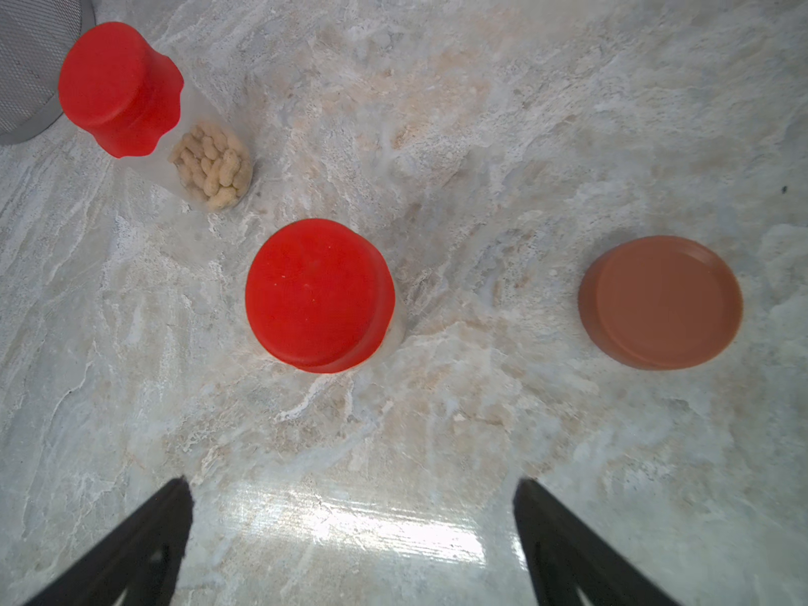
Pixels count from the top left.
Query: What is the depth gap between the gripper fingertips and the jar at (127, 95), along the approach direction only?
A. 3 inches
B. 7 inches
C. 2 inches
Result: B.
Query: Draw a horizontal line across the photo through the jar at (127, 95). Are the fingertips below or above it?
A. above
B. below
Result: B.
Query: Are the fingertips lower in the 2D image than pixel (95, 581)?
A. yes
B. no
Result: B.
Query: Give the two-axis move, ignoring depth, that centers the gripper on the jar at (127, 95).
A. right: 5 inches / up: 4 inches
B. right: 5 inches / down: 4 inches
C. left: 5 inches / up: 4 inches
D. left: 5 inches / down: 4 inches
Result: C.
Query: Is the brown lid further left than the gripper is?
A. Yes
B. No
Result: B.
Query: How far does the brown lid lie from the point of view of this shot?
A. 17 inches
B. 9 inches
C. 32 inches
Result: B.
